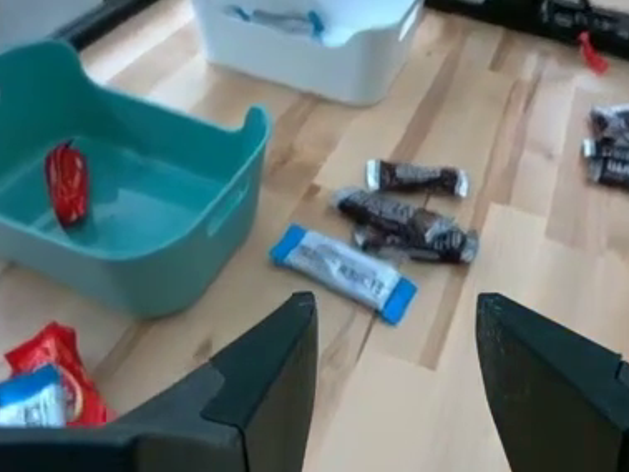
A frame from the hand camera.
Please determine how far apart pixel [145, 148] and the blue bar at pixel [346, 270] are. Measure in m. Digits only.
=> 0.183
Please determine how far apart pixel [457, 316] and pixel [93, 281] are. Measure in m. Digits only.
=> 0.212
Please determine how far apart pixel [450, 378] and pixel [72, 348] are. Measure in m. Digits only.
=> 0.208
